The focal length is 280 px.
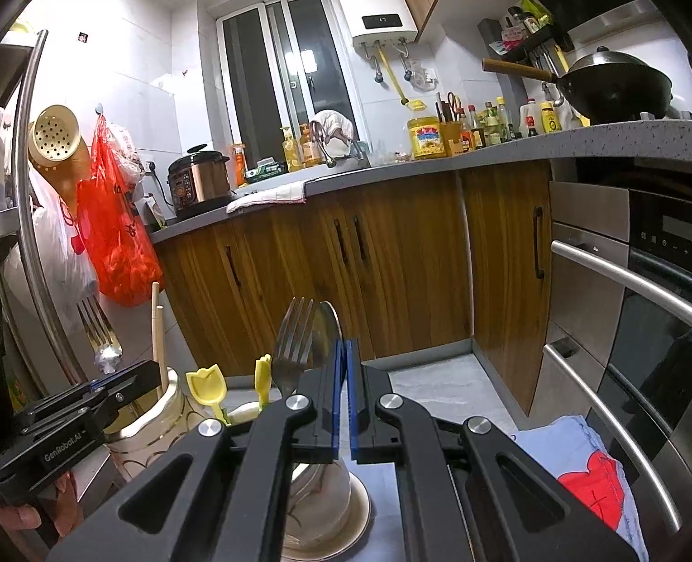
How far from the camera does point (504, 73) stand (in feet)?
1.298

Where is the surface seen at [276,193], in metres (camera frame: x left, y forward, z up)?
(0.223, 0.846, 0.282)

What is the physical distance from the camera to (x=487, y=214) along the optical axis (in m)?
0.704

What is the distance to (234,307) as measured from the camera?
1.010 metres

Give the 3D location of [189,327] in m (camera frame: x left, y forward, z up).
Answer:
(0.668, 1.046, -0.199)

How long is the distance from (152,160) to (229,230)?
608 mm

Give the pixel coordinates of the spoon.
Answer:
[328, 327]

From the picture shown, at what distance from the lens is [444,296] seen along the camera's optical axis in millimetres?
983

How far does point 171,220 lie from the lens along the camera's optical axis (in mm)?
1020

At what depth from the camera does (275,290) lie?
0.984 m

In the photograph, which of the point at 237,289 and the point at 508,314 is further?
the point at 237,289

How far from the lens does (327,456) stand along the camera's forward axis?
0.220ft

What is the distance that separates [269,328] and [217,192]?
608 mm

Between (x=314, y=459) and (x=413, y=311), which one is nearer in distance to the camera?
(x=314, y=459)

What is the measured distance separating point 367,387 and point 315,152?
1490 millimetres

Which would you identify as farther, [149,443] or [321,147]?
[321,147]

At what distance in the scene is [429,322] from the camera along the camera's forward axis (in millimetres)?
1021

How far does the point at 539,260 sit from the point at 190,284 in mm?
1138
